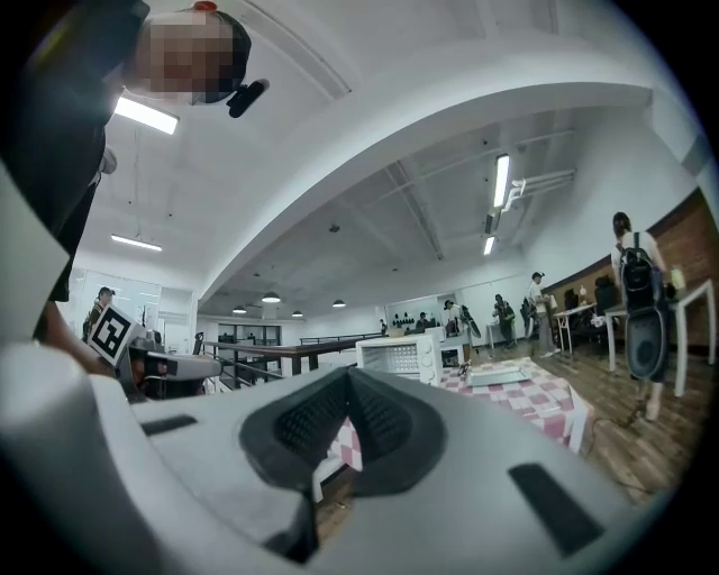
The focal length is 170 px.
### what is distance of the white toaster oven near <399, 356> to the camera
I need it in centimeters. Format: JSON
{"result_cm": 103.1}

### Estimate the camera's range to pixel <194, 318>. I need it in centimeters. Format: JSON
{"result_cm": 361.3}

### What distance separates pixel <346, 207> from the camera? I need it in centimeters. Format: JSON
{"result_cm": 323.0}

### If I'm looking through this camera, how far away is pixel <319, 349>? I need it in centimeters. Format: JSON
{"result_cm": 119.6}

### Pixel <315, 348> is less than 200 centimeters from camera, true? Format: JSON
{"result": true}

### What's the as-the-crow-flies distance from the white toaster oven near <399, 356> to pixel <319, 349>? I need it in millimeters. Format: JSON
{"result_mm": 569}

